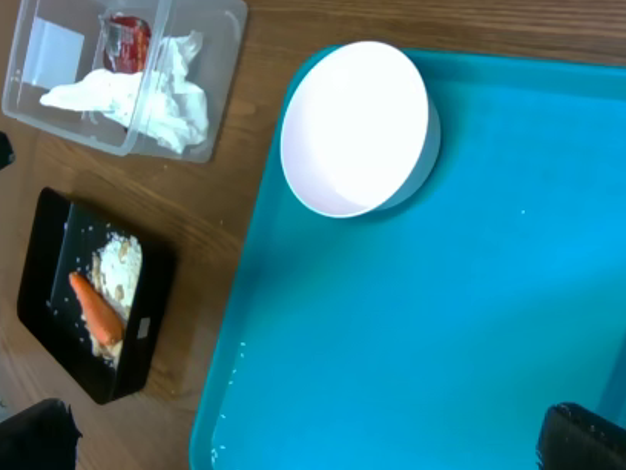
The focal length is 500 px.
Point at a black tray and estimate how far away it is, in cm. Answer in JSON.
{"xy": [63, 244], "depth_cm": 68.2}
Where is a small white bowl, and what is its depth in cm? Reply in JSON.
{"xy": [361, 129], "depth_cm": 36.8}
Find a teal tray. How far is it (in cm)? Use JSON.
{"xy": [459, 309], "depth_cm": 32.6}
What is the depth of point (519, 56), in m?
0.317
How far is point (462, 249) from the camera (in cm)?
32.8
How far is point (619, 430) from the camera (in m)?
0.077
